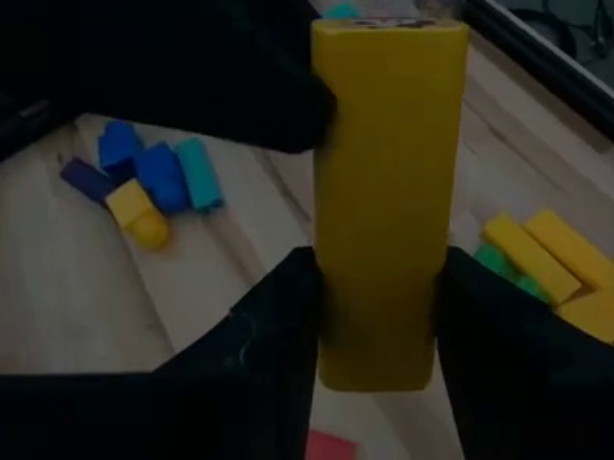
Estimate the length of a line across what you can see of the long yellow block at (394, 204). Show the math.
True size ≈ 2.3 cm
Edges: (314, 204), (451, 204)
Size in the image = 451 − 314 = 137 px
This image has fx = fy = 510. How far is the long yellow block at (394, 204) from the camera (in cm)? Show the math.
Depth = focal length × true size / size in the image = 510 × 2.3 / 137 = 8.6 cm
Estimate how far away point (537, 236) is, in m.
0.37
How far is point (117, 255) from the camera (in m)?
0.44
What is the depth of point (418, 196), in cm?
8.6
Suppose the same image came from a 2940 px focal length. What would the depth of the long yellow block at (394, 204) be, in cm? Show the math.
Depth = focal length × true size / size in the image = 2940 × 2.3 / 137 = 49.4 cm
